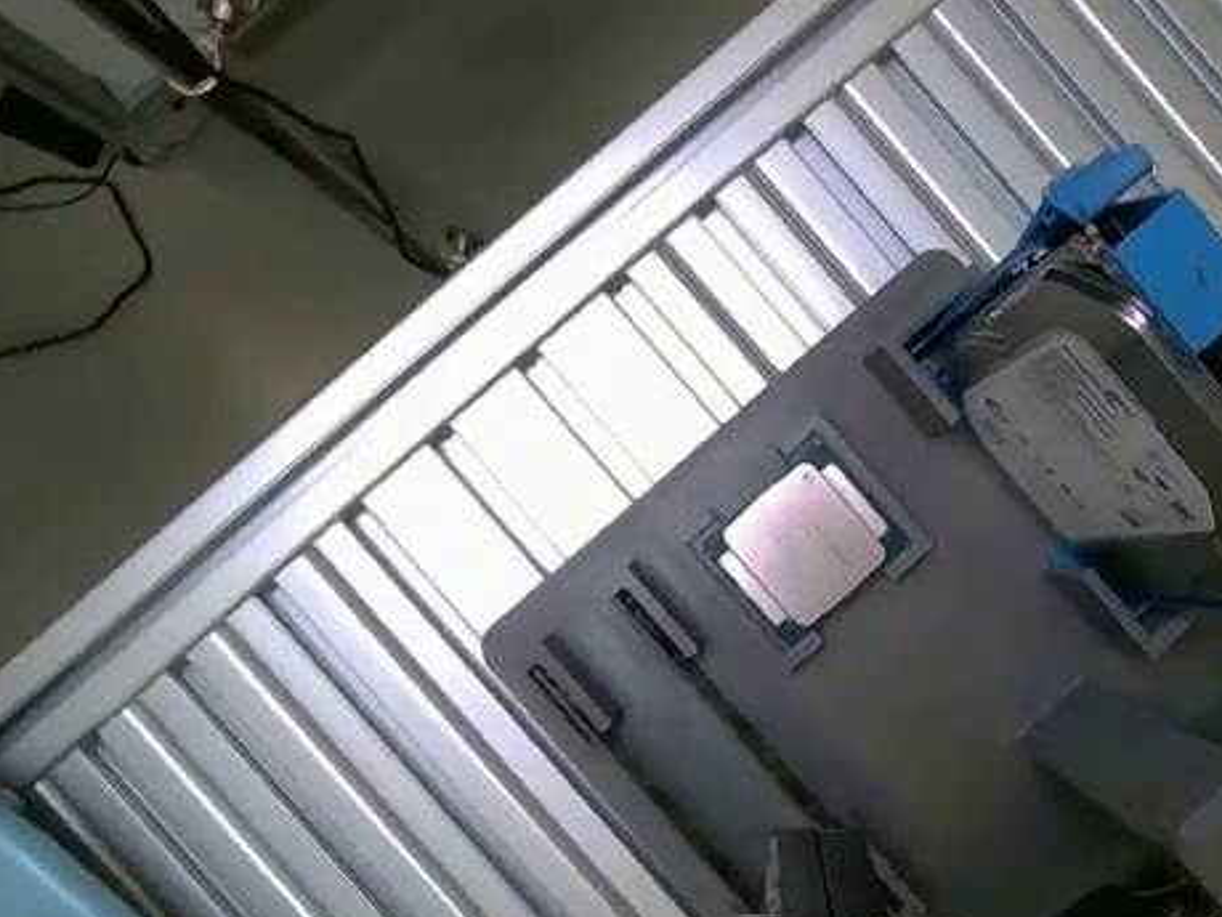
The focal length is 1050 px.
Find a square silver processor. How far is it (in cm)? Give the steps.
Position in the image: (806, 546)
Endpoints: (748, 595), (862, 495)
Size in pixels = sqrt((862 - 748)^2 + (595 - 495)^2) = 152 px
Physical size ≈ 4.9 cm
Distance = focal length * physical size / size in pixels = 1050 * 4.9 / 152 = 33.8 cm
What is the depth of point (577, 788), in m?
0.356
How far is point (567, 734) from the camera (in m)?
0.350
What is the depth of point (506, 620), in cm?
35.0
